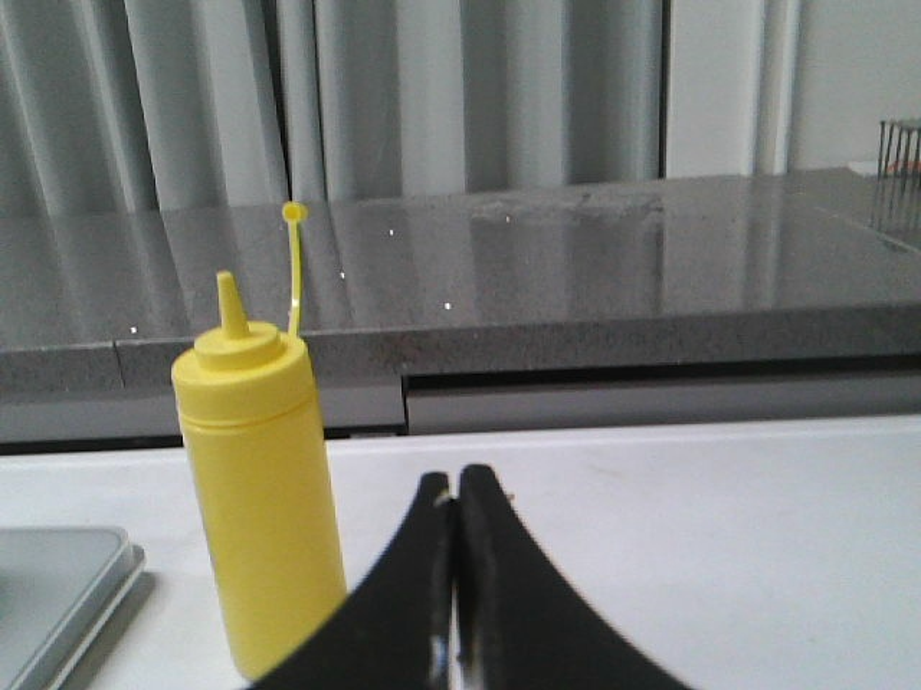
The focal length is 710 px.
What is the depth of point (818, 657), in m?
0.347
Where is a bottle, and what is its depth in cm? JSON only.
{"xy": [251, 424], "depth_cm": 30.6}
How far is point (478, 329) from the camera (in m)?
0.546
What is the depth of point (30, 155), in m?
1.178
